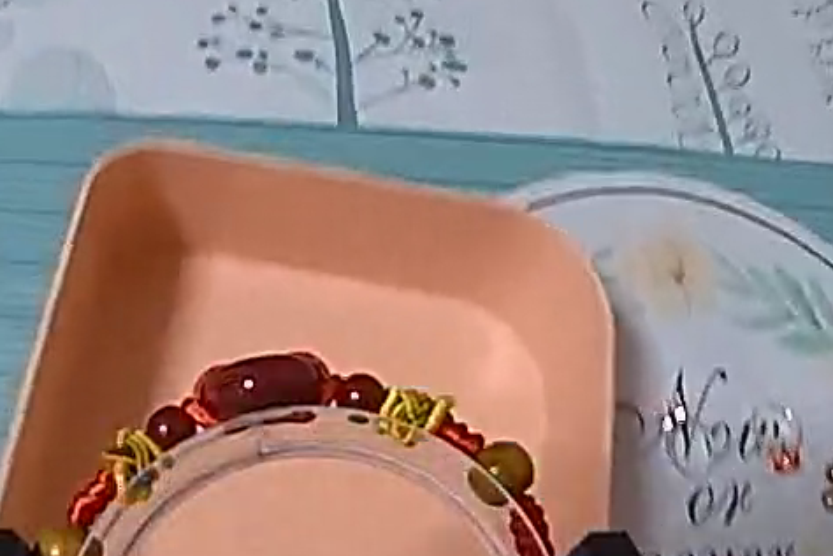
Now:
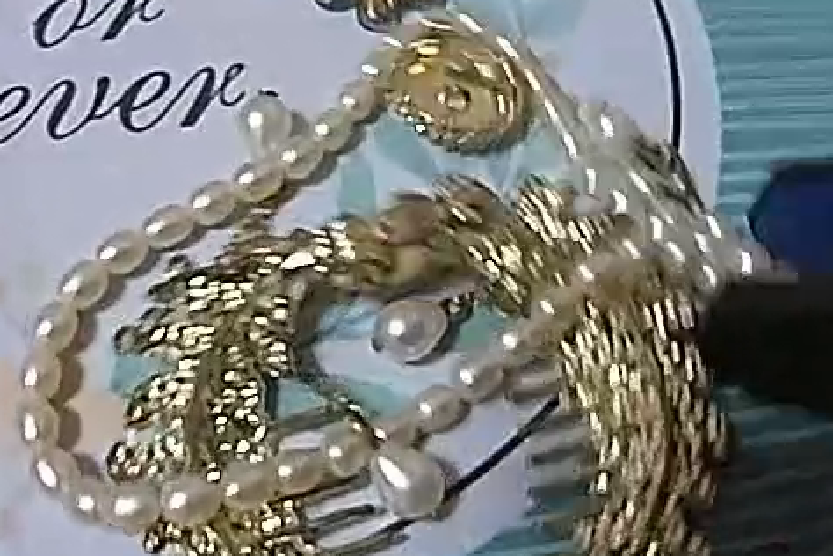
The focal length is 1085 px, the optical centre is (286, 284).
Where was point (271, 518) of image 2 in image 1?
out of view
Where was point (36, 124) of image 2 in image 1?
out of view
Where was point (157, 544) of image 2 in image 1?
out of view
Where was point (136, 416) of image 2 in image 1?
out of view
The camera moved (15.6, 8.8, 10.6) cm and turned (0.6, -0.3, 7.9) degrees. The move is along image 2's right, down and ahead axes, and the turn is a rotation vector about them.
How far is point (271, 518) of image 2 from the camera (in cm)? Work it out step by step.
Same point in image 1: out of view, so can't triangulate
Estimated depth: about 12.4 cm
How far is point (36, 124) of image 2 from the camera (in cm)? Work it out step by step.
Same point in image 1: out of view, so can't triangulate
Estimated depth: about 15.4 cm
